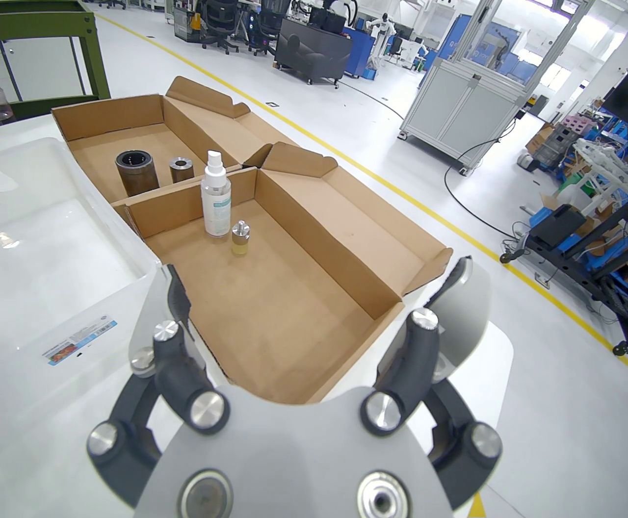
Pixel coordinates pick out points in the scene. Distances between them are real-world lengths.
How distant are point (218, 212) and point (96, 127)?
0.386m

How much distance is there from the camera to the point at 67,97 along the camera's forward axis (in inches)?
31.96

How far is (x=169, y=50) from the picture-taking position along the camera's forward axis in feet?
9.399

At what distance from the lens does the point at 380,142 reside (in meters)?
2.520

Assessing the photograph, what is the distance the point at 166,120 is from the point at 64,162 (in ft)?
0.948

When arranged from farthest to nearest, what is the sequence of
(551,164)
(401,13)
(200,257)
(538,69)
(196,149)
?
(401,13), (551,164), (538,69), (196,149), (200,257)

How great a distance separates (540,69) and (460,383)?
276.1 centimetres

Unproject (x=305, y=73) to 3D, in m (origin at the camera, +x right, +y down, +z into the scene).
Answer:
(-0.019, -2.551, 3.264)

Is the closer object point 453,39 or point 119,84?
point 119,84

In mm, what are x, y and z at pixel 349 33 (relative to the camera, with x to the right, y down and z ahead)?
(696, -3577, 3647)

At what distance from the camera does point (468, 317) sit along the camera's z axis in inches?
3.30

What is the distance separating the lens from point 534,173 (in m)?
3.465

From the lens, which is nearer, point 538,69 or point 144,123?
point 144,123

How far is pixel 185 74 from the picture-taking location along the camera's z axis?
242.4 centimetres

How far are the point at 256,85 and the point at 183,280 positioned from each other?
3144 mm

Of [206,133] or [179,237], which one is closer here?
[179,237]

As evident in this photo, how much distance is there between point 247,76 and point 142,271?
3413 millimetres

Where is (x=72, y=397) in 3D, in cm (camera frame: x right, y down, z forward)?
(-24.3, 15.0, 22.5)

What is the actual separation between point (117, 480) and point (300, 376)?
254 mm

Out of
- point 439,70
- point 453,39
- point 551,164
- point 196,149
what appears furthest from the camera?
point 453,39

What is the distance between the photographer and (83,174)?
285mm

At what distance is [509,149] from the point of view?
3946 millimetres

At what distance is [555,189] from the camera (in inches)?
127.26
